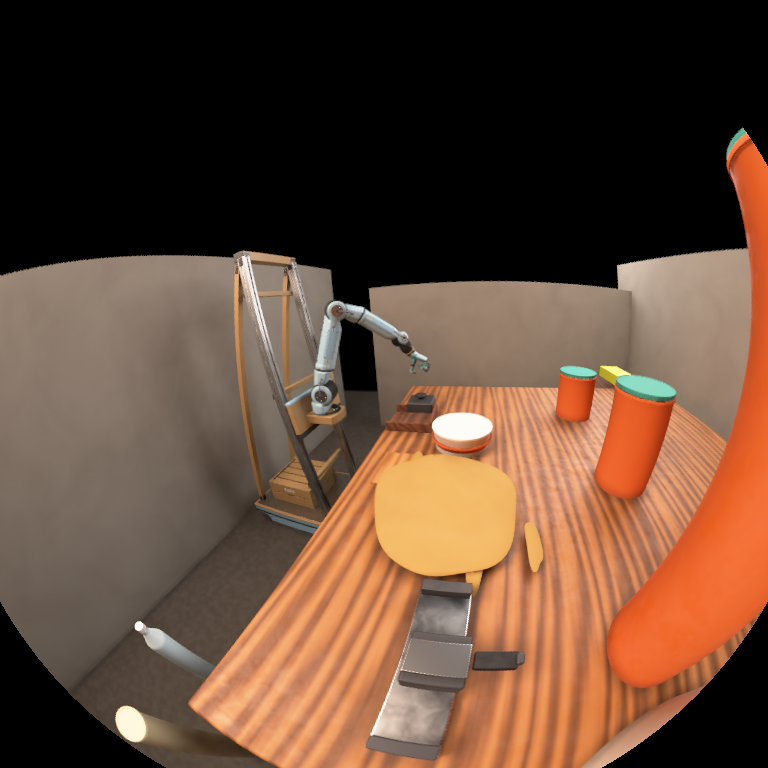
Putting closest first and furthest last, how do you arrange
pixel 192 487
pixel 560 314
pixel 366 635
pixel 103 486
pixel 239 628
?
pixel 366 635, pixel 103 486, pixel 239 628, pixel 192 487, pixel 560 314

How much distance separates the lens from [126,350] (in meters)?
0.876

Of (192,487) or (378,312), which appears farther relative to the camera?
(378,312)

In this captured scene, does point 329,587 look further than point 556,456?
No

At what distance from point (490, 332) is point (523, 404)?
45.21 inches

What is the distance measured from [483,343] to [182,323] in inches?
98.13

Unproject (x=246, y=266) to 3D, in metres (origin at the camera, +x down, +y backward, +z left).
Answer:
(-0.577, -1.098, 0.675)

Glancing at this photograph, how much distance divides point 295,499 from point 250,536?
460 mm

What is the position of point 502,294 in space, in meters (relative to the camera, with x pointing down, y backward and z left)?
(-0.854, -2.271, -1.131)

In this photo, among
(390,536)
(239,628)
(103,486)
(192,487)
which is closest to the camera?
(390,536)

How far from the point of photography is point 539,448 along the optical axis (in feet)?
3.293

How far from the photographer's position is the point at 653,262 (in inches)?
51.62

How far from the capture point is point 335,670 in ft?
0.970

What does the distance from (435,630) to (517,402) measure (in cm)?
141.3

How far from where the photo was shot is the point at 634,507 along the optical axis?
0.534 metres

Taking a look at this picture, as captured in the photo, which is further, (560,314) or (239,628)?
(560,314)

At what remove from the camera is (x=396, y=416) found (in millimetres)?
1483

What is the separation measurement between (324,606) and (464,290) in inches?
100.42

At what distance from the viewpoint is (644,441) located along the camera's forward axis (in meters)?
0.525

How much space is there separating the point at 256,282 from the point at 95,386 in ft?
4.562

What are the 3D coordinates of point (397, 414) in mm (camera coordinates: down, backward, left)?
(174, -1508, -77)

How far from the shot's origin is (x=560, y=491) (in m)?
0.727

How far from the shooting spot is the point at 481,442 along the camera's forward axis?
100.3 centimetres
